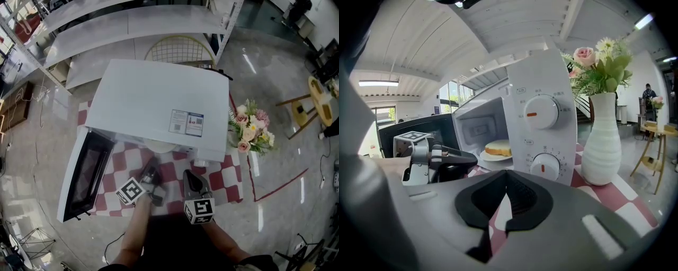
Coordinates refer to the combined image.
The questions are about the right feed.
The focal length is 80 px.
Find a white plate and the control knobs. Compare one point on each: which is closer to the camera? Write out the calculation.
White plate: at (489, 157), depth ≈ 24.6 cm
Control knobs: at (541, 112), depth ≈ 8.0 cm
Compare the depths: 8.0 < 24.6
Answer: control knobs
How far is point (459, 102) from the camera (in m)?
1.42
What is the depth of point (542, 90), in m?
0.09
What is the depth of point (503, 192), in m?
0.09
